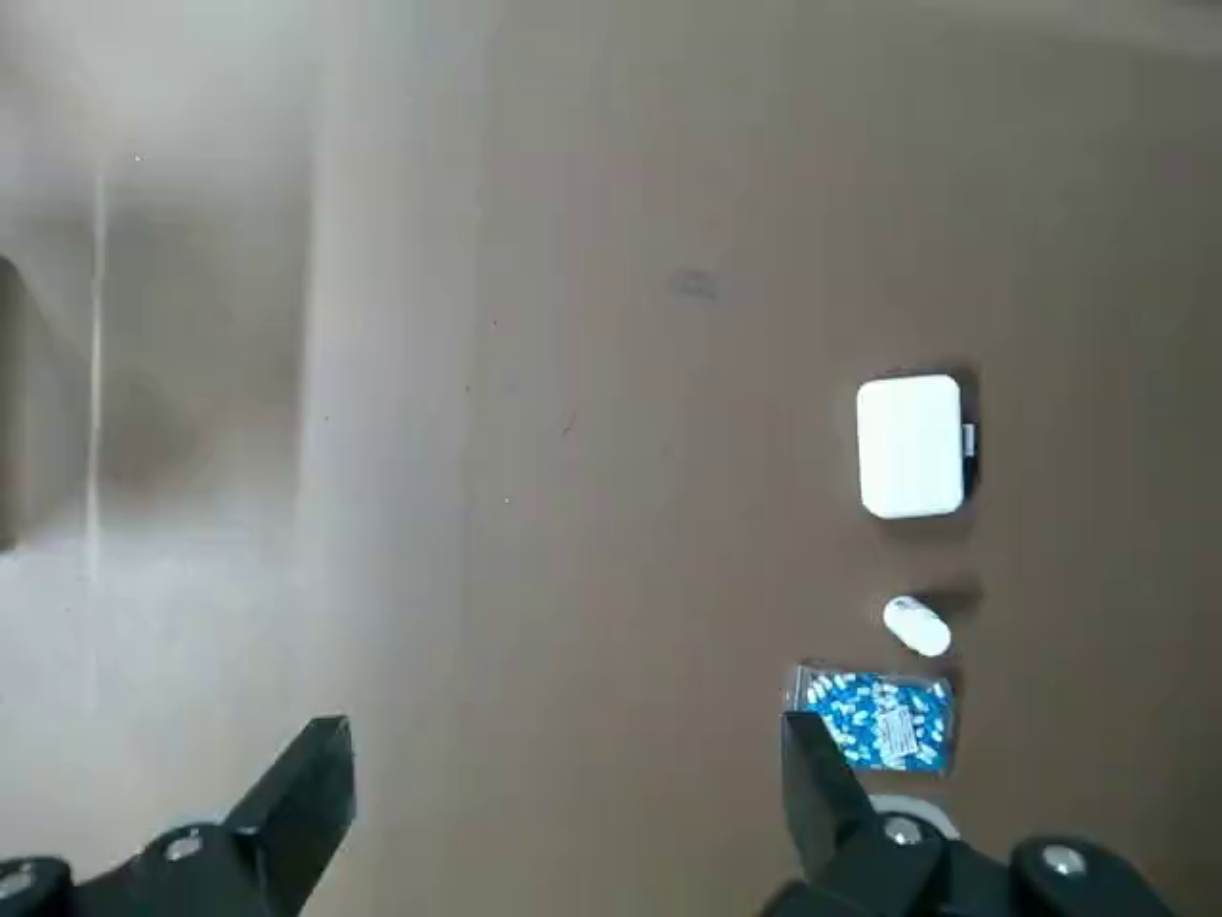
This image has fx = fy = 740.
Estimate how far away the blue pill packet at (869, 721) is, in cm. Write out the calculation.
Actual span ≈ 8.3 cm
Endpoints: (865, 770), (874, 674)
Apparent span = sqrt((874 - 865)^2 + (770 - 674)^2) = 96 px
Distance from the camera = focal length * actual span / apparent span = 740 * 8.3 / 96 = 64.0 cm
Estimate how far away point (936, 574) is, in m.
0.617
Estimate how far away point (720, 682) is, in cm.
62.4
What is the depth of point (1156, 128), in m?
0.582
